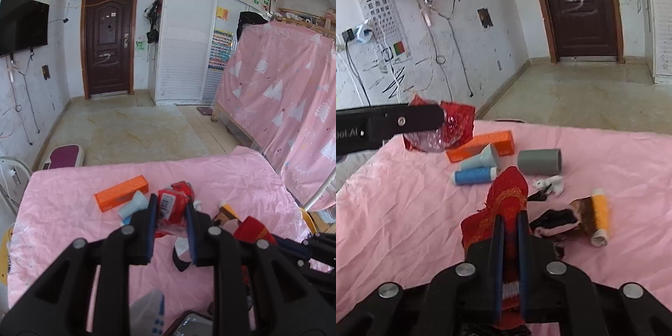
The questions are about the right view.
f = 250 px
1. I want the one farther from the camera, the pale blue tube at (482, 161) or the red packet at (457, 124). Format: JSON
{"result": "pale blue tube"}
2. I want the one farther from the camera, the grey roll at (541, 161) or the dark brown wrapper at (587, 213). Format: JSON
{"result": "grey roll"}
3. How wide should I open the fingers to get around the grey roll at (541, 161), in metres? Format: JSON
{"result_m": 0.030}
